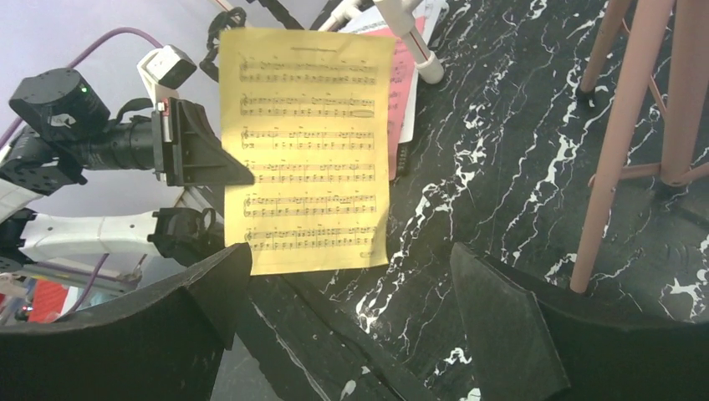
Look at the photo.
> The yellow page at pixel <303, 78>: still ahead of the fingertips after they advance 0.2m in the direction they face?
[a] No
[b] Yes
[b] Yes
> Is the yellow page at pixel <303, 78> leftwards compared to the claw?
[a] Yes
[b] No
[a] Yes
